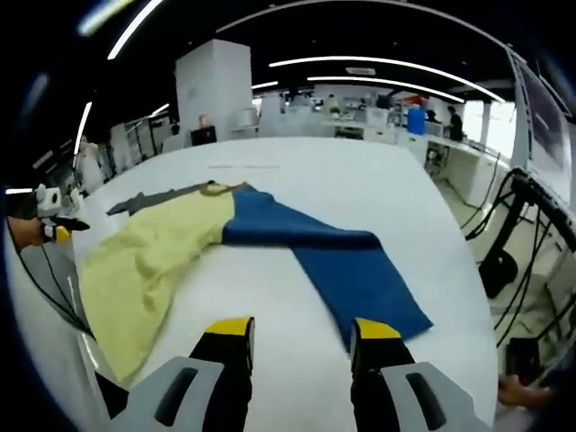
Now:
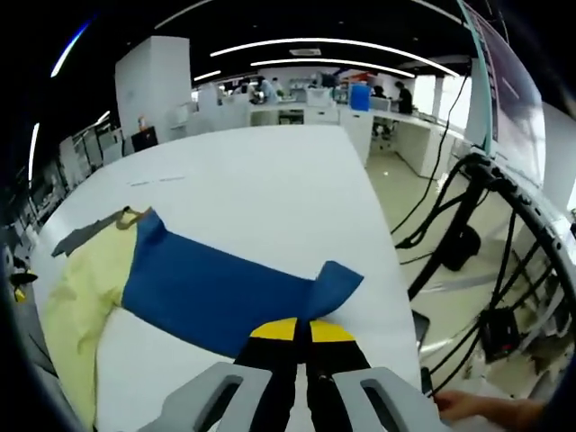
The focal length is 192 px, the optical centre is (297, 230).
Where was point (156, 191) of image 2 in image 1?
[239, 174]
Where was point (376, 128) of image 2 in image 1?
[429, 153]
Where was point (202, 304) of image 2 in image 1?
[321, 254]
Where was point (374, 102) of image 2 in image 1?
[428, 126]
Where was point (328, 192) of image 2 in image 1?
[407, 193]
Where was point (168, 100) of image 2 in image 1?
[229, 103]
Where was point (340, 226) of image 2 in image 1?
[421, 216]
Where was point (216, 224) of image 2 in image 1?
[319, 202]
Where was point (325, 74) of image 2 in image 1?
[380, 94]
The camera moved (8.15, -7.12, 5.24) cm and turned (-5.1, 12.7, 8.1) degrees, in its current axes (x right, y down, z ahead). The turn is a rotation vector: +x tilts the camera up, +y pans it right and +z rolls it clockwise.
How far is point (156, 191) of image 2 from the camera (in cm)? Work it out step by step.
Same point in image 1: (239, 174)
Lens distortion: too large to triangulate
Estimated depth ≈ 39.2 cm
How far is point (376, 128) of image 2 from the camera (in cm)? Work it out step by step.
Same point in image 1: (429, 153)
Lens distortion: too large to triangulate
Estimated depth ≈ 308.1 cm
